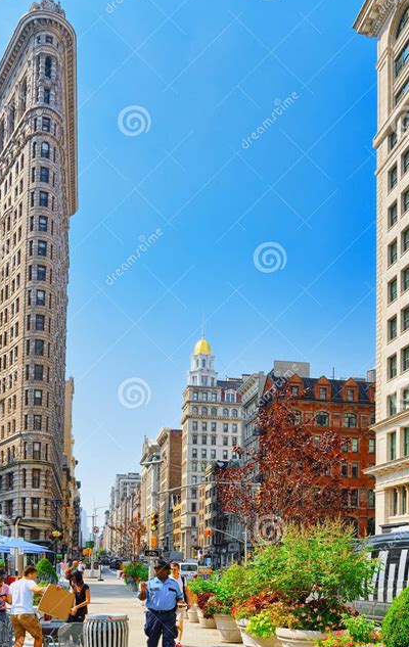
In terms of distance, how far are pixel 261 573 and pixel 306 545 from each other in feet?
4.10

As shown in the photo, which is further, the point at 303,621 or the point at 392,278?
the point at 392,278

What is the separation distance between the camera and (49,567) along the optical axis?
147ft

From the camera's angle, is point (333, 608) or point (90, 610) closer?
point (333, 608)

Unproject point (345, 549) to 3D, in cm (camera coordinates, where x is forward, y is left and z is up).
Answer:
(1550, -244, -393)

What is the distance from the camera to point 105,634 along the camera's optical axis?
43.4 ft

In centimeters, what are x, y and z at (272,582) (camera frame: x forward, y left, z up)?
(1603, -122, -465)

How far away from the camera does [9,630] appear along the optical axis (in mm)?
16848

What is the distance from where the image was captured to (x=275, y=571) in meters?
16.2

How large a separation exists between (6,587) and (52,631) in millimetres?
3931

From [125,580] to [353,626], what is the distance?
2267 inches

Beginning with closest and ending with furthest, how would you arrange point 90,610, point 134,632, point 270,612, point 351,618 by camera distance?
point 351,618
point 270,612
point 134,632
point 90,610

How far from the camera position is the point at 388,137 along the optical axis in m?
56.9

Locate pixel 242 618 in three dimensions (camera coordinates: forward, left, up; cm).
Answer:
(1772, -76, -588)

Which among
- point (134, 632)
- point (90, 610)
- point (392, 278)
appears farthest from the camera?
point (392, 278)

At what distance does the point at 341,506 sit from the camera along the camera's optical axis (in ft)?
183

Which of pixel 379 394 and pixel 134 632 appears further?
pixel 379 394

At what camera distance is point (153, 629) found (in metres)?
16.2

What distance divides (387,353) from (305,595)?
40891 mm

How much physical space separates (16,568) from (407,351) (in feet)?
82.9

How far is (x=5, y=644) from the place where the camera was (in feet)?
54.2

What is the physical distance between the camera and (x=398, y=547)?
19.1 m

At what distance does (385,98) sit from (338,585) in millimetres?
47088
